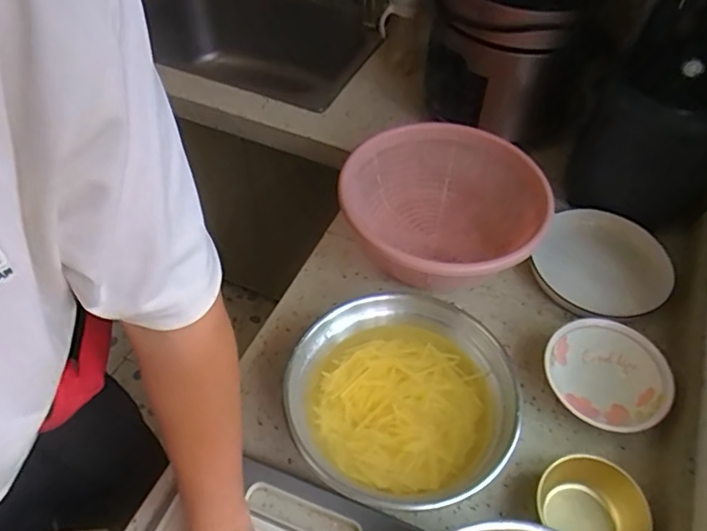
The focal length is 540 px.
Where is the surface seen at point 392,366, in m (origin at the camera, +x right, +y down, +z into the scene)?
(0.049, 0.125, 0.650)

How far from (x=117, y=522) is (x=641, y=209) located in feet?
3.495

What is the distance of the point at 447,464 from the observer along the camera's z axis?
1.878ft

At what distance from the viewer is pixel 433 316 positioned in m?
0.666

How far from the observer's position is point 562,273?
0.813 metres

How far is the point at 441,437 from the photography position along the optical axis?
1.965 ft

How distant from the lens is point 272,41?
1.340 metres

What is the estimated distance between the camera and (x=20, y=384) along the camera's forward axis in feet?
1.152

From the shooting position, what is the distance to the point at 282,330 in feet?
2.377

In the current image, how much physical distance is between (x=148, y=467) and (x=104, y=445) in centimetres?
8.6

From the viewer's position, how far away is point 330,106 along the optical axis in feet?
3.408

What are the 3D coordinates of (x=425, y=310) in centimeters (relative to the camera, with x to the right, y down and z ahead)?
(9.0, 5.7, 66.9)

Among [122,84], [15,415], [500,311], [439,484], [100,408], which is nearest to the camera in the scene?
[122,84]

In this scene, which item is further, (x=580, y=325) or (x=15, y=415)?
(x=580, y=325)

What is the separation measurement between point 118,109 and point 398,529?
1.557 feet

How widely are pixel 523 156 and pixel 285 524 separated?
0.577m

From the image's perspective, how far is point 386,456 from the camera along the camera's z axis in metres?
0.581

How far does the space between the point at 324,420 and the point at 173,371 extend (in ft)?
0.823

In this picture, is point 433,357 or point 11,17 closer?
point 11,17

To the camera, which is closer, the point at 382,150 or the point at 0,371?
the point at 0,371

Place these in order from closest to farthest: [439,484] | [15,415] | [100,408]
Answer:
1. [15,415]
2. [439,484]
3. [100,408]

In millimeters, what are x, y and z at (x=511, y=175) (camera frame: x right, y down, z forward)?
(229, -128, 786)

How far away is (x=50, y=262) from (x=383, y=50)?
939 mm
